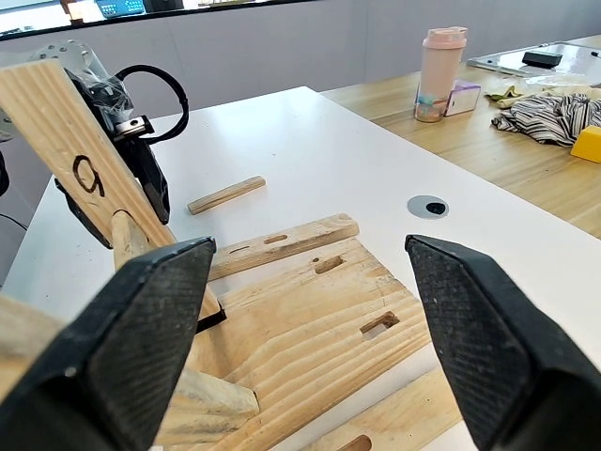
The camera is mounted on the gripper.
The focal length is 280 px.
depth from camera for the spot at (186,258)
around 0.081 m
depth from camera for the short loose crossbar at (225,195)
around 0.477 m
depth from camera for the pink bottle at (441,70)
around 0.598 m
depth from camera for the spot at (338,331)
around 0.247 m
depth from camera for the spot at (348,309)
around 0.263 m
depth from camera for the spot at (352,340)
around 0.239 m
